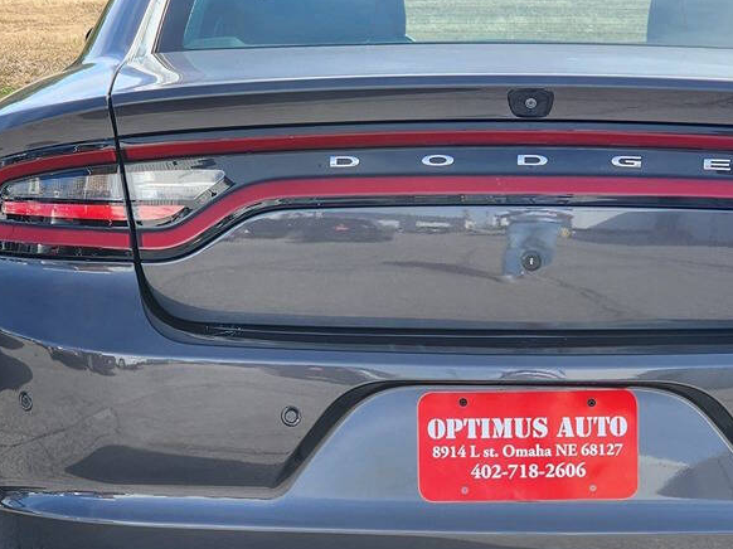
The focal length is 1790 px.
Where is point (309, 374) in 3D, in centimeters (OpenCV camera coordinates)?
(-9, 15, 272)

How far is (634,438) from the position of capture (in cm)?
268

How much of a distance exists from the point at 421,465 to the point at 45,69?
1478 centimetres

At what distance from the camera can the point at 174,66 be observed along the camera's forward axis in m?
3.09

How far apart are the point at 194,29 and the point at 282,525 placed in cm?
110

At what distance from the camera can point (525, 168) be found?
270cm

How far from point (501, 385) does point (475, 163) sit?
1.12ft

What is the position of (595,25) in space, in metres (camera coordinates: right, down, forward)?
(0.45, -0.49, 3.49)

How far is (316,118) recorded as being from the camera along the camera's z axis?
2.75m

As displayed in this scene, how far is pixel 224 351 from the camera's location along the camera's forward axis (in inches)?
109

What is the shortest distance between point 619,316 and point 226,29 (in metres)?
1.10

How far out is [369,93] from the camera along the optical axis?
274 centimetres

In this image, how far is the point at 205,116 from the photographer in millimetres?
2786

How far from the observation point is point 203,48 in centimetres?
329

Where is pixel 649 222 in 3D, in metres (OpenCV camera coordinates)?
(0.43, -0.08, 2.69)

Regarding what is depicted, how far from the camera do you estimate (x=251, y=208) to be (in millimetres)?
2762

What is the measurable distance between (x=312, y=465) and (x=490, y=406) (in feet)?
0.93

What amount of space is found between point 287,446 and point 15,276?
54cm
